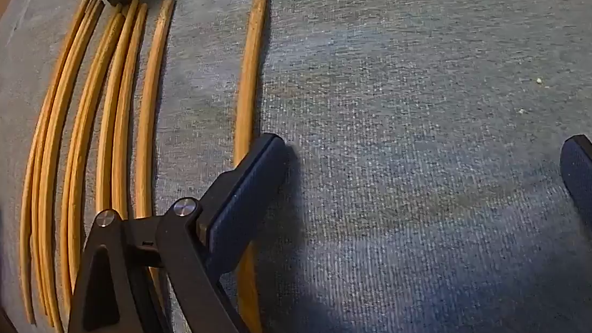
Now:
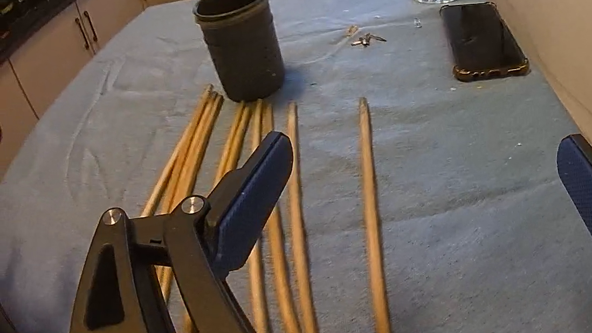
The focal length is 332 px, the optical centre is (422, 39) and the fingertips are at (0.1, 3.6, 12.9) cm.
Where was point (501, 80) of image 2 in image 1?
out of view
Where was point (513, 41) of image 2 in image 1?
out of view
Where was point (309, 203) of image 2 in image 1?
[161, 190]
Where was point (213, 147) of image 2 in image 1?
[78, 84]
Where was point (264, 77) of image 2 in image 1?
out of view
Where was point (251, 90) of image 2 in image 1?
out of view
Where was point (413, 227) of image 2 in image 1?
[321, 260]
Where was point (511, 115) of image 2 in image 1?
[523, 17]
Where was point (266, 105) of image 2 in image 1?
[140, 7]
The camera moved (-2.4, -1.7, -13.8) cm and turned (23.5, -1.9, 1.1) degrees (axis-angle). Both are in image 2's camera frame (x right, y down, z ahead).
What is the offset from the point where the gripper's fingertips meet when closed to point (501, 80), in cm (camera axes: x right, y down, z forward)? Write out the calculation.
Same point in image 1: out of view, so can't triangulate
Depth by eye ~ 32.9 cm
Right of the camera ~ 8.0 cm
Down from the camera ~ 4.1 cm
Offset = (right, down, depth) - fingertips = (8.0, 4.1, 32.9) - (0.1, 3.6, 12.9) = (7.9, 0.5, 20.0) cm
Would the fingertips close on that exact spot? no
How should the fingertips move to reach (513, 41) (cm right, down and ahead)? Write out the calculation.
Same point in image 1: out of view, so can't triangulate
Depth by eye ~ 37.5 cm
Right of the camera = (x - centre x) * depth / focal length = (513 - 422) * 37.5 / 332 = 10.3 cm
Down from the camera = (y - centre y) * depth / focal length = (41 - 39) * 37.5 / 332 = 0.2 cm
Offset = (right, down, depth) - fingertips = (10.3, 0.2, 37.5) - (0.1, 3.6, 12.9) = (10.2, -3.4, 24.6) cm
Would the fingertips close on that exact spot? no
